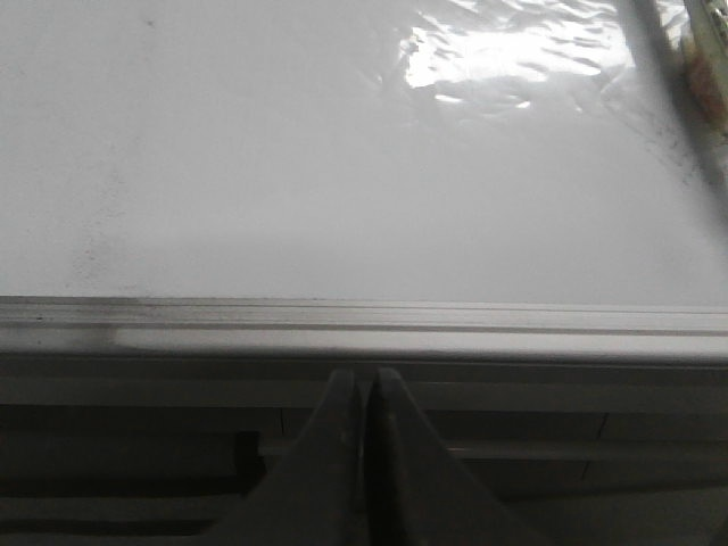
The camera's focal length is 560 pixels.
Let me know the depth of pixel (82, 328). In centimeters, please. 17.3 cm
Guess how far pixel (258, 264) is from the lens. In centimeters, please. 19.9 cm
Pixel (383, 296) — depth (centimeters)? 19.9 cm
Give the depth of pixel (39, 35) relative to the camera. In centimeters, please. 21.2 cm
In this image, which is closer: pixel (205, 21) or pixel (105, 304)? Pixel (105, 304)
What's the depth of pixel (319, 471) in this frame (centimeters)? 7.5 cm
